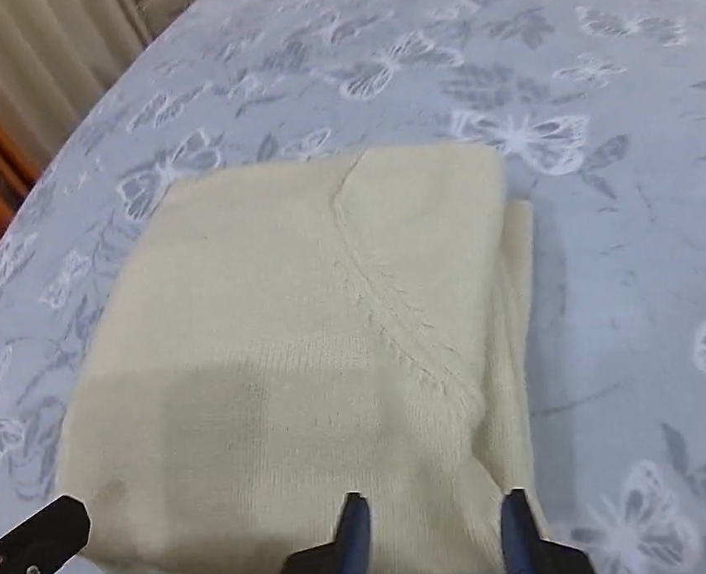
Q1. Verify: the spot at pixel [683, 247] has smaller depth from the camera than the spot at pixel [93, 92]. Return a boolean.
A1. true

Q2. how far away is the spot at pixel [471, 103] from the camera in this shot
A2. It's roughly 44.1 cm from the lens.

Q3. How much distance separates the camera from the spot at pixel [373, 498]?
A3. Looks like 18.5 cm.

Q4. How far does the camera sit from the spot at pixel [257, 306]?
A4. Approximately 24.8 cm.

